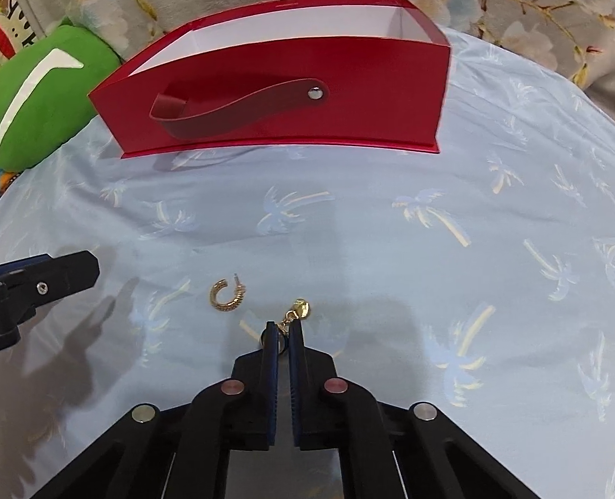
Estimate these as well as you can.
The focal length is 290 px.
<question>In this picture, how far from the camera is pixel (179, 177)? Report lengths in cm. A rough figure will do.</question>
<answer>22 cm</answer>
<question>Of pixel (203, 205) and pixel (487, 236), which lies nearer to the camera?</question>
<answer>Pixel (487, 236)</answer>
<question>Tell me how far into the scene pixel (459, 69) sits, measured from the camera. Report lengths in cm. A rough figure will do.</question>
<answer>29 cm</answer>
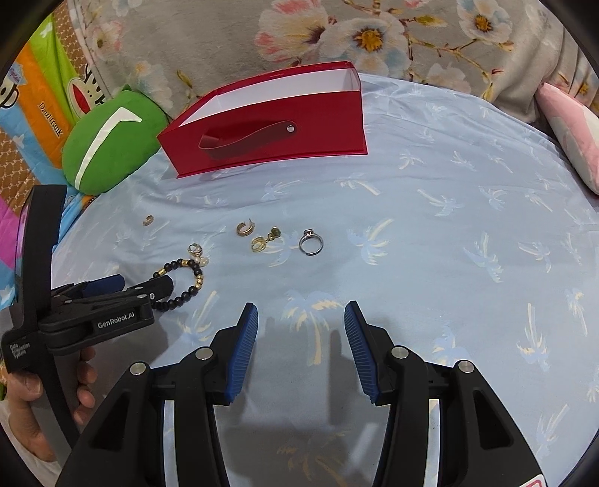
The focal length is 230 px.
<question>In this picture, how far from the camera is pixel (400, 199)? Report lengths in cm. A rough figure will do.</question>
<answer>22 cm</answer>
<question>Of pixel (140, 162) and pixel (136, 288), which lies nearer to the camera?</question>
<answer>Pixel (136, 288)</answer>
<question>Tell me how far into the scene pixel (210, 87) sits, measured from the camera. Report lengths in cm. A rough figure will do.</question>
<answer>47 cm</answer>
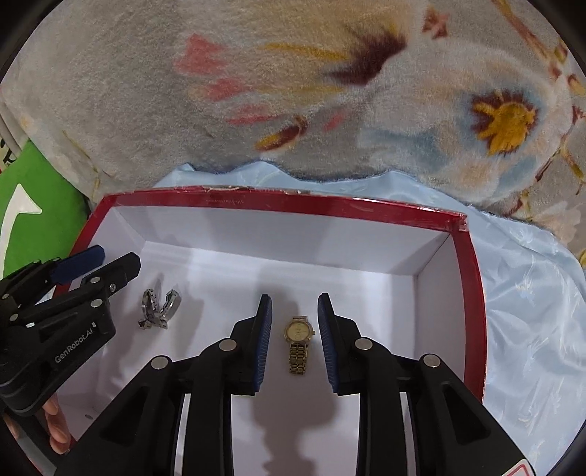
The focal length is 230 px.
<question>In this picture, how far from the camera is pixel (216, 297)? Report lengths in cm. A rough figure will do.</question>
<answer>20 cm</answer>
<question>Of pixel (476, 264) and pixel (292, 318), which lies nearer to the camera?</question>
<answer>Pixel (476, 264)</answer>
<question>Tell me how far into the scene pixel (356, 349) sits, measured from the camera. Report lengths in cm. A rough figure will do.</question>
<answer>7 cm</answer>
